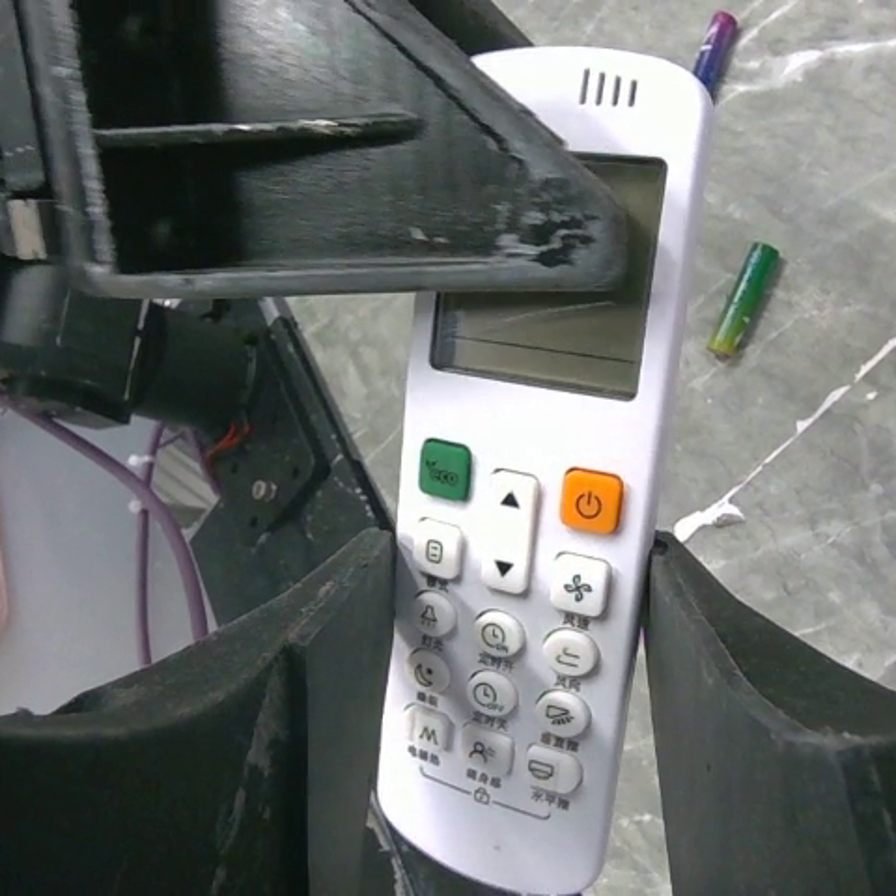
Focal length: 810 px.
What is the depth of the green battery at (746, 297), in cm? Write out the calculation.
Physical span ≈ 4.4 cm
Endpoints: (719, 359), (770, 247)
Span in the image = √((770 − 719)² + (359 − 247)²) = 123 px
Depth = focal length × physical span ÷ span in the image = 810 × 4.4 ÷ 123 = 29.0 cm
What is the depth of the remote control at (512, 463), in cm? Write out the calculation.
Physical span ≈ 4.4 cm
Endpoints: (403, 448), (657, 483)
Span in the image = √((657 − 403)² + (483 − 448)²) = 256 px
Depth = focal length × physical span ÷ span in the image = 810 × 4.4 ÷ 256 = 13.9 cm
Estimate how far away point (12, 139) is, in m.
0.13
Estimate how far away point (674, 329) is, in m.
0.12
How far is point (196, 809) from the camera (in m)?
0.06
